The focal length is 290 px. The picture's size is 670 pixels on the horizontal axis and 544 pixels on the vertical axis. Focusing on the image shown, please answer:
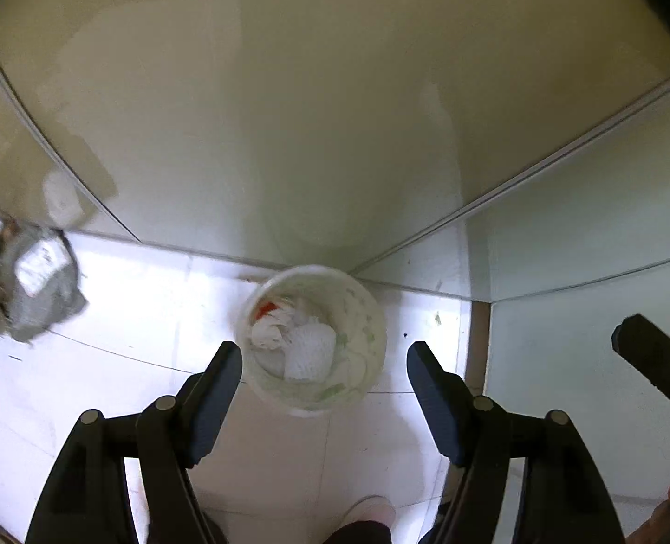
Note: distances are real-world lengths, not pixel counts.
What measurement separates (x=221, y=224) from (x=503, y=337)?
1.759ft

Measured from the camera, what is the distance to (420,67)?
3.54 inches

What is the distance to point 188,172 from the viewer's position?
0.187 metres

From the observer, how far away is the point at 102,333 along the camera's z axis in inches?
14.89

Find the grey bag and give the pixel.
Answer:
[31, 290]

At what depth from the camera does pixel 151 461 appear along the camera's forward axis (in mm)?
44

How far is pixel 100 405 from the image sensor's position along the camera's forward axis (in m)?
0.346

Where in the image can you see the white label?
(41, 264)

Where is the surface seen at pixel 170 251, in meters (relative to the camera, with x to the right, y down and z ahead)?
(-0.291, -0.037, 0.446)

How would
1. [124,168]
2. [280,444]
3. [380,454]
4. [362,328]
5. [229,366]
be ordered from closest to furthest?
[229,366] → [124,168] → [362,328] → [280,444] → [380,454]

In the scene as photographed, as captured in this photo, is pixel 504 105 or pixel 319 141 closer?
pixel 504 105

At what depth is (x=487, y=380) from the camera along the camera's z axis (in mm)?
500

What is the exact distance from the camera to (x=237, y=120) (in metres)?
0.132

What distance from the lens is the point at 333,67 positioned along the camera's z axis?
0.096m

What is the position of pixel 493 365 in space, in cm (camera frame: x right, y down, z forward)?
(32.6, 19.0, 49.6)

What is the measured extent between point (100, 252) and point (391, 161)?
53.1 cm

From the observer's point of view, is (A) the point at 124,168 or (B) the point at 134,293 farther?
(B) the point at 134,293

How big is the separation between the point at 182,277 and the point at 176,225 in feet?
0.558

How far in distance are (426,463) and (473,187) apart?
0.598 m
